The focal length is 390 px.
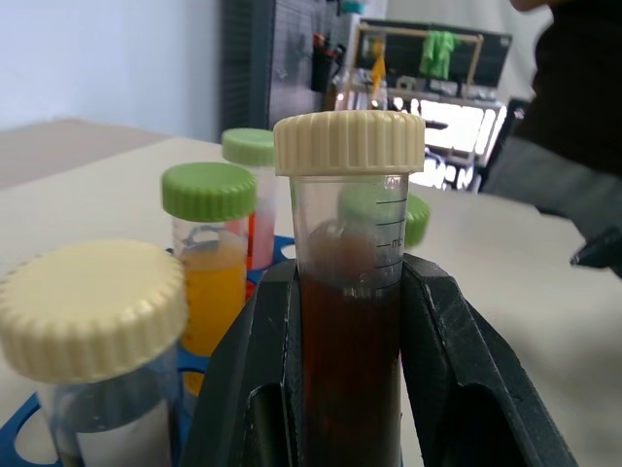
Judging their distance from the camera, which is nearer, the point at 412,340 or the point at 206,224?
the point at 412,340

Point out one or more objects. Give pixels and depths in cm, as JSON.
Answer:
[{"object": "dark brown tube", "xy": [348, 320], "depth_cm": 8.0}]

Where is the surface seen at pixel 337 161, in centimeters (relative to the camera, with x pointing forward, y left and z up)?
(7.1, -0.5, 1.4)

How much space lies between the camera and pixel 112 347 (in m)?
0.079

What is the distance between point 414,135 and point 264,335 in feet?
0.153

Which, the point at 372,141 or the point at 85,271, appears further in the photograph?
the point at 85,271

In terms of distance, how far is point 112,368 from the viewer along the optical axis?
0.081m

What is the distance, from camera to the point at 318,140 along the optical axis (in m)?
0.072

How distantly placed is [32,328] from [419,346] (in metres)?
0.075

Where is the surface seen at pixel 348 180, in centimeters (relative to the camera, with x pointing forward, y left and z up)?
(7.3, -0.7, 1.0)

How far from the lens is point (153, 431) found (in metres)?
0.102

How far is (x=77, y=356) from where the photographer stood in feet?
0.251

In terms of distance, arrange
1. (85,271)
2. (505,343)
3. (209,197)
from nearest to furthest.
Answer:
1. (505,343)
2. (85,271)
3. (209,197)

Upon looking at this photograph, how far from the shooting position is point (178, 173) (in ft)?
0.469

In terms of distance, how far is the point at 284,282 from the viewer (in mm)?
79

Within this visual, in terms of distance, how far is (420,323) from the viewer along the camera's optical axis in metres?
0.072

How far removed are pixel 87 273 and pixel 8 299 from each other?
0.64 inches
